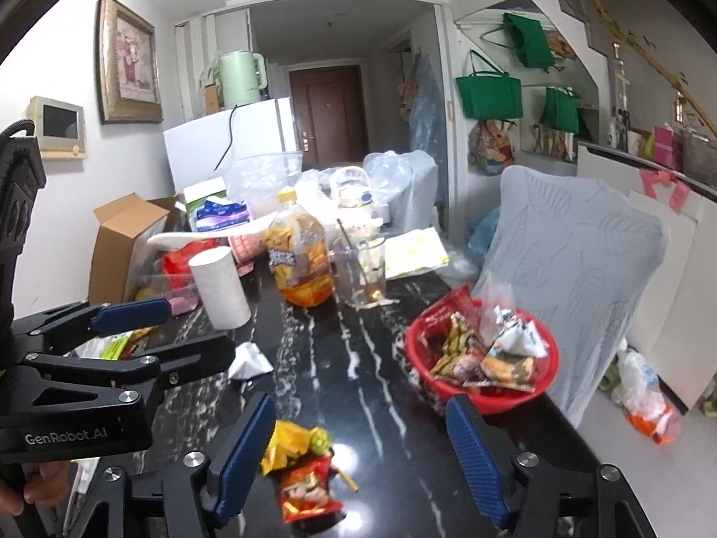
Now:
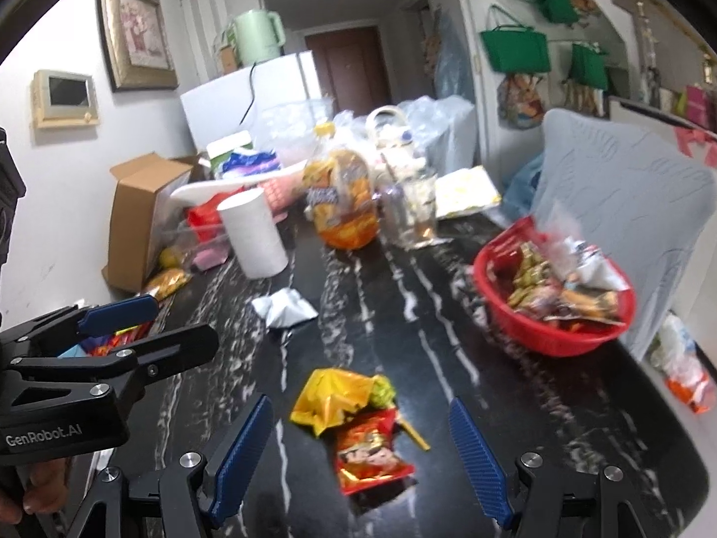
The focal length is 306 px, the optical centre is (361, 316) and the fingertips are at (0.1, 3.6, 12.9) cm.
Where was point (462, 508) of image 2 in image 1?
out of view
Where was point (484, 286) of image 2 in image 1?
[413, 354]
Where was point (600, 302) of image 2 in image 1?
[517, 368]
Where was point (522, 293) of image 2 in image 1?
[446, 360]
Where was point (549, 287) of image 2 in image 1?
[469, 356]
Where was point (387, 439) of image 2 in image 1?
[322, 480]
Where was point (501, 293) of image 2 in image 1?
[431, 358]
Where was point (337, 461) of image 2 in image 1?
[282, 496]
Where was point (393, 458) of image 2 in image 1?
[325, 495]
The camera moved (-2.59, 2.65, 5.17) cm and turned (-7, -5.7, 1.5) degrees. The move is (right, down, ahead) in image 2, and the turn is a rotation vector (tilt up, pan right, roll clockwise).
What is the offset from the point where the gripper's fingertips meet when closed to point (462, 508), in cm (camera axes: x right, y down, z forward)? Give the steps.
Match in image 1: out of view, so can't triangulate
Depth by eye ≈ 17.9 cm
Right of the camera ≈ 7.2 cm
Down from the camera ≈ 13.7 cm
From the fingertips = (right, down, depth) − fingertips = (7.2, 13.7, 17.9) − (0.1, 3.6, 12.9) = (7.1, 10.1, 5.0) cm
Between the fingers? no
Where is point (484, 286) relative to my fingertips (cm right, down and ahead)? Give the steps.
Match in image 1: (413, 354)
Lens distortion: too large to triangulate
Depth by eye ≈ 26.2 cm
Right of the camera ≈ 11.3 cm
Down from the camera ≈ -2.7 cm
From the fingertips = (right, down, depth) − fingertips = (11.3, -2.7, 26.2) − (0.1, 3.6, 12.9) = (11.2, -6.3, 13.3) cm
Between the fingers? no
